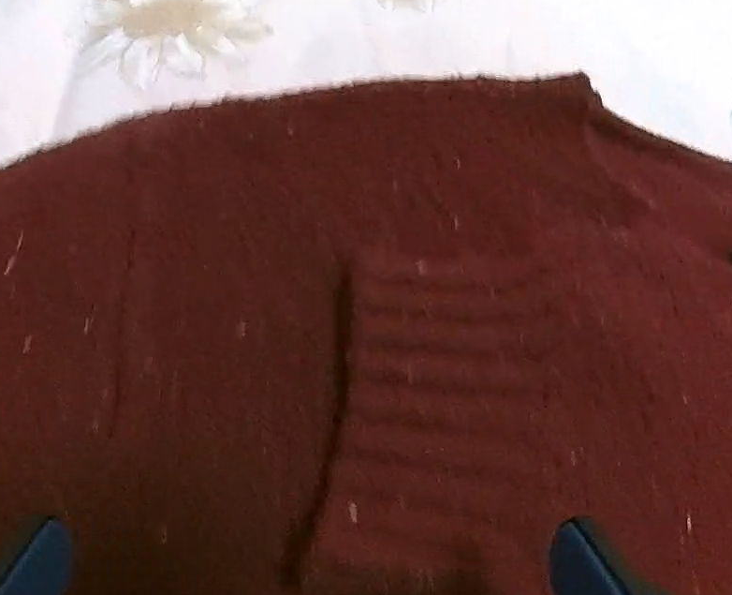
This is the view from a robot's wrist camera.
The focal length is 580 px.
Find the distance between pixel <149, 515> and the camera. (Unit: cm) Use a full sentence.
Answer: Seen from the camera, pixel <149, 515> lies at a depth of 12.8 cm.
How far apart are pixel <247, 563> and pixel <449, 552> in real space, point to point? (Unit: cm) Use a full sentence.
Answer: The 3D distance between pixel <247, 563> and pixel <449, 552> comes to 5.0 cm.
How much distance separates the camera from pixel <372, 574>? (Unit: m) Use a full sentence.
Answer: The estimated depth of pixel <372, 574> from the camera is 0.128 m.
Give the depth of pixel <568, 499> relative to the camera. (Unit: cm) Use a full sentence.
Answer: Relative to the camera, pixel <568, 499> sits at a depth of 14.0 cm.
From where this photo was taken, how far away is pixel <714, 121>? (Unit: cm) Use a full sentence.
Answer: Along the camera's viewing axis, pixel <714, 121> is 23.9 cm out.
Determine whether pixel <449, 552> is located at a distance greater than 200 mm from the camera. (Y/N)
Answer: N
